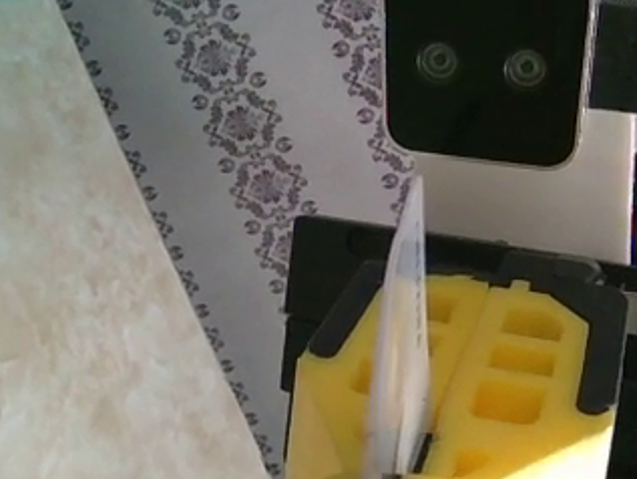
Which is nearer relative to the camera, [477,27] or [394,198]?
[477,27]

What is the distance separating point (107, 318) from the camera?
1.775 ft

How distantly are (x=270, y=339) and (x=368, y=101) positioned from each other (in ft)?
0.791

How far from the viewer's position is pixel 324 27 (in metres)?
0.654

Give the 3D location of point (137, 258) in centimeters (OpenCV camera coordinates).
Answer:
(-13.4, 1.4, 60.3)

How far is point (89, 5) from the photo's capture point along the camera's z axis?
2.244 ft

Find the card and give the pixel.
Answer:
(396, 323)

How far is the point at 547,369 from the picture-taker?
0.130 m

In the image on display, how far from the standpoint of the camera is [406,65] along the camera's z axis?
0.164 meters

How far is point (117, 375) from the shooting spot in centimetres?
53.1

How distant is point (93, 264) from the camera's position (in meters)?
0.545

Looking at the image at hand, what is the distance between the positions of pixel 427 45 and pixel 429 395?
75 mm

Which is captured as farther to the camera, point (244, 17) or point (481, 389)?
point (244, 17)

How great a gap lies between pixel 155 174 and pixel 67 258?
0.212 metres

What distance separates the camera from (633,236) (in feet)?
0.752

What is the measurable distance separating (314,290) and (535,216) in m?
0.053

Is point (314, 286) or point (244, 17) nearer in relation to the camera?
point (314, 286)

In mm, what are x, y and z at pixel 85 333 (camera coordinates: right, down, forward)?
(-146, 59, 512)
